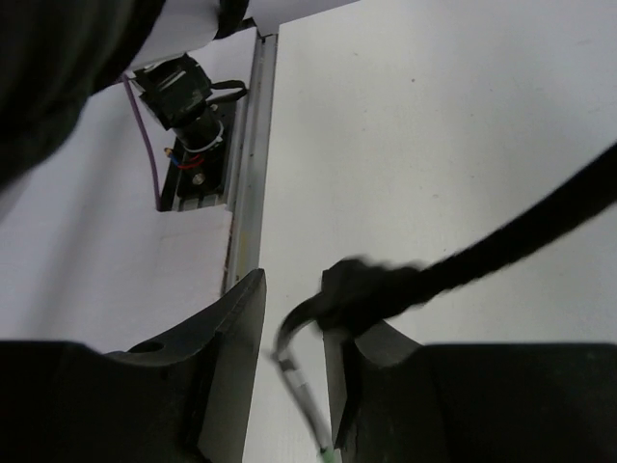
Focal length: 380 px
**how far is it the point at <395, 236> to the point at <563, 176>
(Unit: cm) Round it.**
Somewhere around 18 cm.

**Please report the distance between the lens and the point at <553, 158>. (Unit: cm) Round it.**
Looks like 39 cm.

**Can you tell how far the point at <339, 295> is from the camera? (Unit: cm) Round it.**
The depth is 11 cm.

**the point at <194, 122> further than 20 cm from cam
True or false?**
True.

**Determine whether the point at <182, 164> or the point at <463, 137> is closer to the camera.**
The point at <463, 137> is closer to the camera.

**How far is the point at <395, 236> from where the picture was taken? (Unit: cm) Round it.**
Roughly 40 cm.

**Let me know the depth of the point at <563, 176>. (Unit: cm) Round it.**
I'd estimate 38 cm.

**In three-dimensional space, how far apart are the point at <339, 295> and the point at <182, 164>? (Unit: cm) Round it.**
They're about 49 cm apart.

